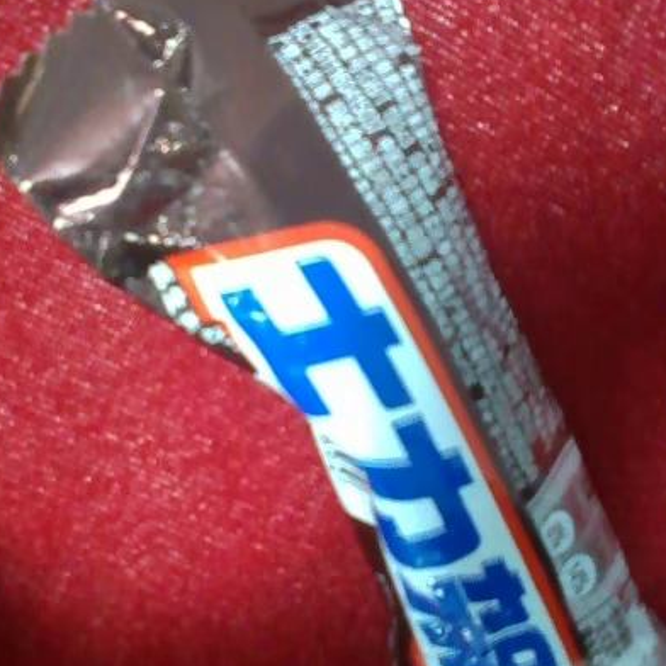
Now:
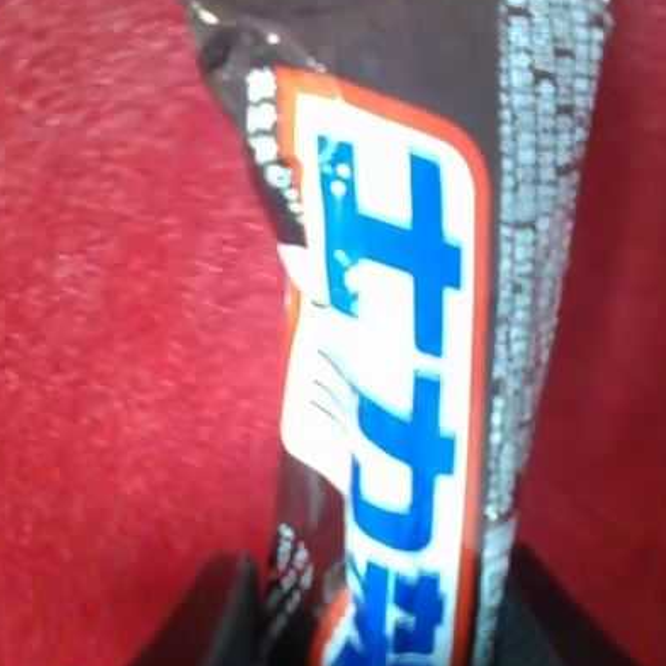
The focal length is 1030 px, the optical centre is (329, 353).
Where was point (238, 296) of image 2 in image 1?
hidden
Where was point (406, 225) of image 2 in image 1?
moved
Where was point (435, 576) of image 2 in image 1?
moved
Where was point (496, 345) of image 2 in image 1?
moved
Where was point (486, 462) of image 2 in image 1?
moved
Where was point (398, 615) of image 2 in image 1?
moved
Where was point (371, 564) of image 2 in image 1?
moved
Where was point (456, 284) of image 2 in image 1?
moved
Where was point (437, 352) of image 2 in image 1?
moved
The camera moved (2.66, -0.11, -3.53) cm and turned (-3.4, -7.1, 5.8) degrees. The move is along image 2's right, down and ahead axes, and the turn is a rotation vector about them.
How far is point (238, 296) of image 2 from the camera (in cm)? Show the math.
Match in image 1: hidden, so can't triangulate
Depth ≈ 15.7 cm
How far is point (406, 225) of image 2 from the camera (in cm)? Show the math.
Match in image 1: it moved, so can't triangulate
Depth ≈ 8.3 cm
